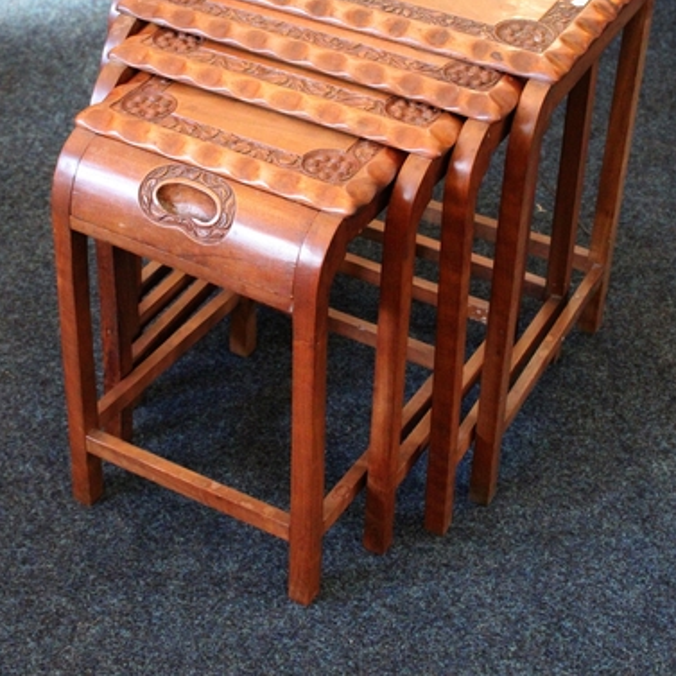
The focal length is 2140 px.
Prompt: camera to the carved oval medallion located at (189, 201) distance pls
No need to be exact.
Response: ~200 cm.

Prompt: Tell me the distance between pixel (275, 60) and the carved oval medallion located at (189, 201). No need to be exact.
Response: ~20 cm.

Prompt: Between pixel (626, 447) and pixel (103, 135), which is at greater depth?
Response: Pixel (626, 447).

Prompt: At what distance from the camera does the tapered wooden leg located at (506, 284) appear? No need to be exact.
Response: ~215 cm.

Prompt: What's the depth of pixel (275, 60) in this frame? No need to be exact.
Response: ~212 cm.

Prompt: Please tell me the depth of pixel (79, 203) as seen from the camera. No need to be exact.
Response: ~204 cm.

